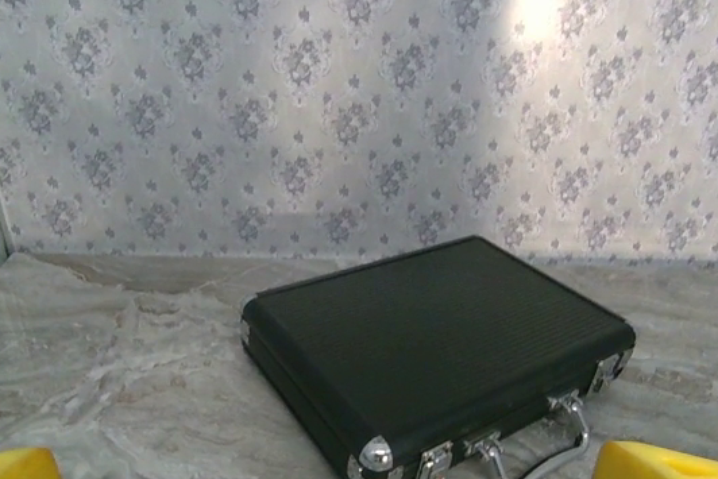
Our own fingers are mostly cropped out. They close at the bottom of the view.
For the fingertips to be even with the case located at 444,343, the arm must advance 0.296 m.
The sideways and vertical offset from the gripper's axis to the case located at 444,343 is 0.100 m to the right and 0.162 m down.
